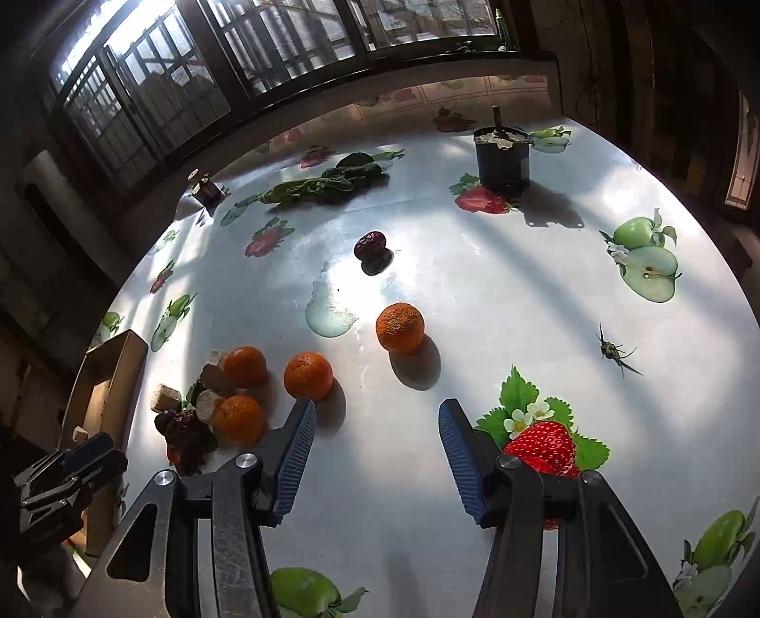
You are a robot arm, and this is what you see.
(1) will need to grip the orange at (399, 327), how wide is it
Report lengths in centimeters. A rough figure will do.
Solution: It's about 3 centimeters across.
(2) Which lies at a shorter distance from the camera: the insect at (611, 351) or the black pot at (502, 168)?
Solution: The insect sits closer.
